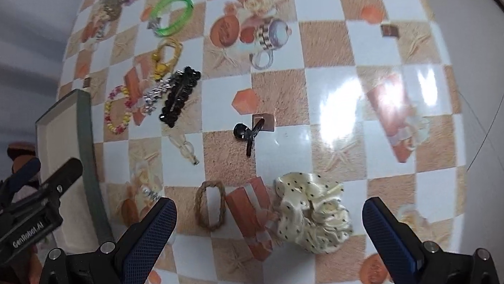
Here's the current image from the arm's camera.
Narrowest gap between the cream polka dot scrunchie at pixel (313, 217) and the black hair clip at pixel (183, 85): 5.8 inches
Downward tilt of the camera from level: 77 deg
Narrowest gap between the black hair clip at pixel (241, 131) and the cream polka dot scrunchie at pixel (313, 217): 1.8 inches
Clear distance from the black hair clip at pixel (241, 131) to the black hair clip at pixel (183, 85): 2.9 inches
